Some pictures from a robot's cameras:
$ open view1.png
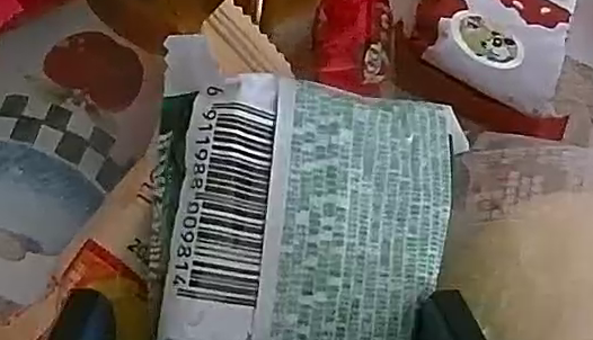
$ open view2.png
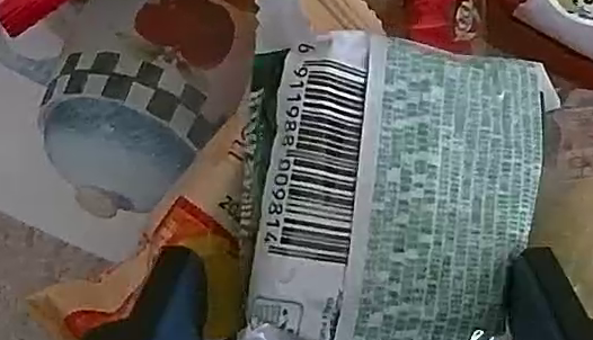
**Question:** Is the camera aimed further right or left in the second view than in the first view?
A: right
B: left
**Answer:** B: left

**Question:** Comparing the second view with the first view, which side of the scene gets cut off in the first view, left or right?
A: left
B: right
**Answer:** A: left

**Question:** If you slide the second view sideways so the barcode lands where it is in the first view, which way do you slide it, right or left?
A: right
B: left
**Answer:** B: left

